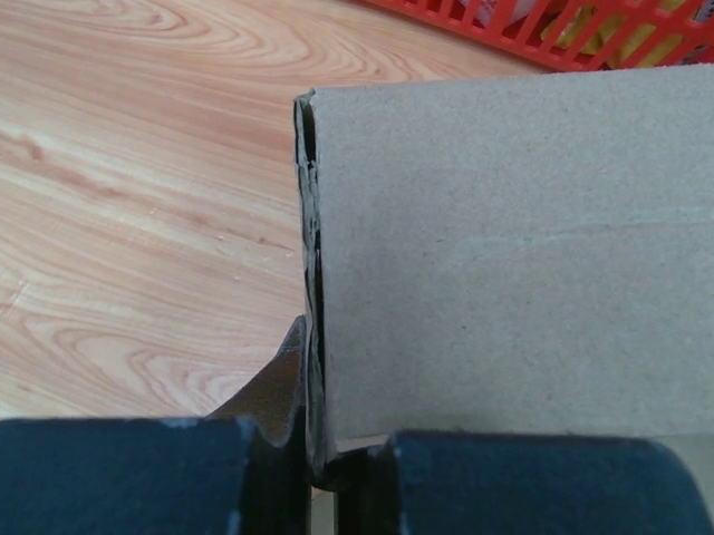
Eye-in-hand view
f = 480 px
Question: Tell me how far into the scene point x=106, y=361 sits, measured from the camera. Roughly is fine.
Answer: Approximately 24 cm.

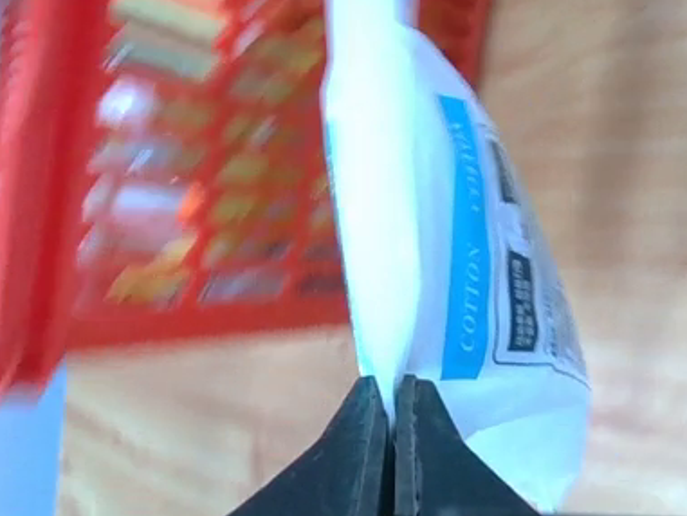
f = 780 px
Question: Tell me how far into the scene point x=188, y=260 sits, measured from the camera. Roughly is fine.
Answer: Approximately 29 cm.

